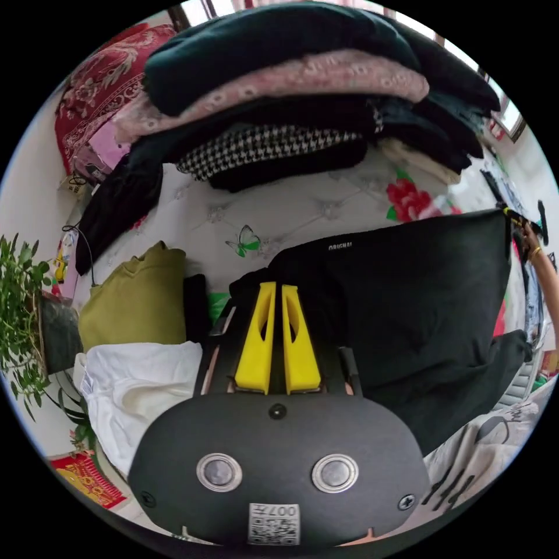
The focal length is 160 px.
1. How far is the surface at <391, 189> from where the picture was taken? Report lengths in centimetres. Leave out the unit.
21.7
